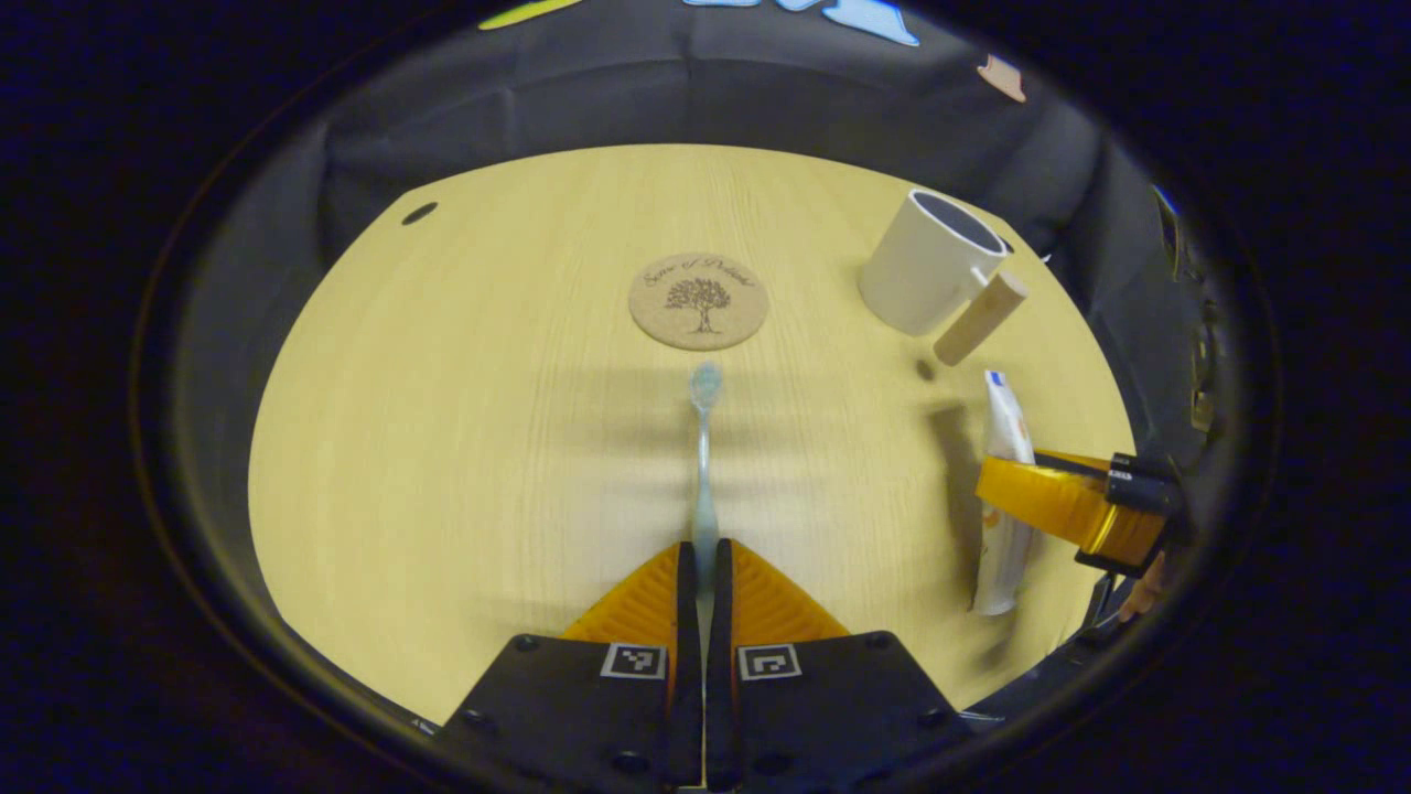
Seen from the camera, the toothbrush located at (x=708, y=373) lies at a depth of 19.4 centimetres.
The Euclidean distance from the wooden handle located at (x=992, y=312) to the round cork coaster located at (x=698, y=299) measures 18.8 centimetres.
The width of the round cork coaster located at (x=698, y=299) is 9.5 centimetres.
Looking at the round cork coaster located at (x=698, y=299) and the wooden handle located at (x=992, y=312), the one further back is the round cork coaster.
